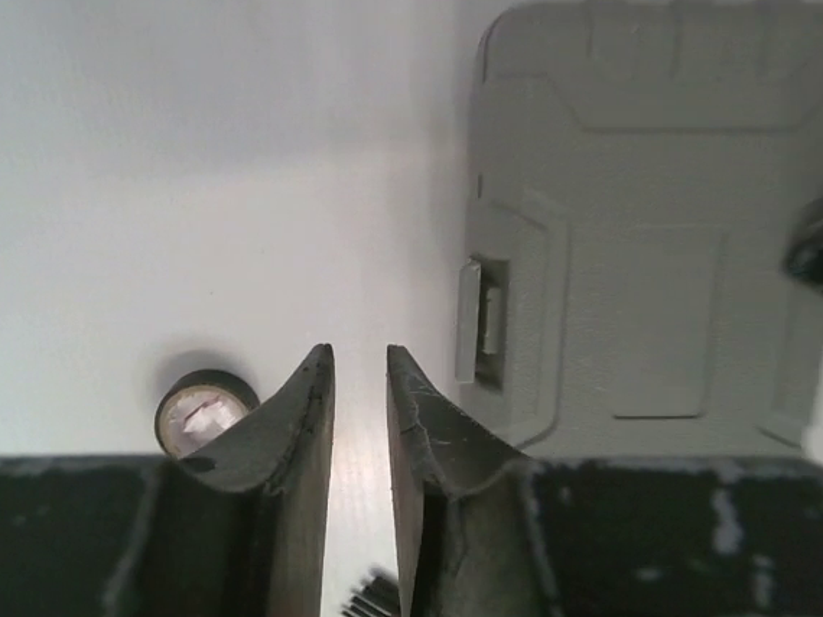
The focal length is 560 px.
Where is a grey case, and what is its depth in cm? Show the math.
Position in the image: (646, 145)
Opposite edges: (468, 227), (791, 227)
Size in the image = 791 − 468 = 323 px
Real size ≈ 10.8 cm
Depth = focal length × real size ÷ size in the image = 560 × 10.8 ÷ 323 = 18.7 cm
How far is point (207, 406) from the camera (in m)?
0.23
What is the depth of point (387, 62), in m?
0.21
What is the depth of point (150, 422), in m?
0.24
